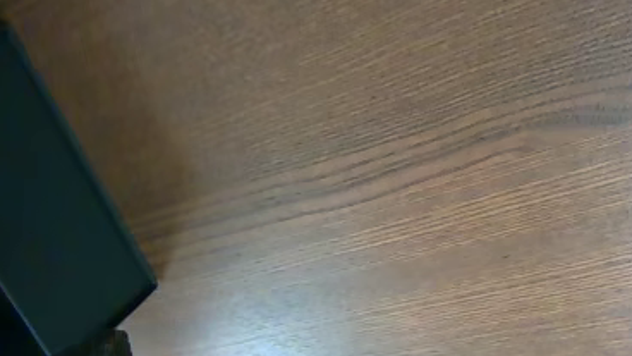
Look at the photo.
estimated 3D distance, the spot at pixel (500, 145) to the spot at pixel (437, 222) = 57 millimetres.
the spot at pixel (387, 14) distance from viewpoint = 259 millimetres.
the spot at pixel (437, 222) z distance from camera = 295 millimetres.
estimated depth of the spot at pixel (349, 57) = 275 millimetres.
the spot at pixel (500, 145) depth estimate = 264 millimetres.
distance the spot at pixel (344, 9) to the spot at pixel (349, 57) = 23 millimetres.
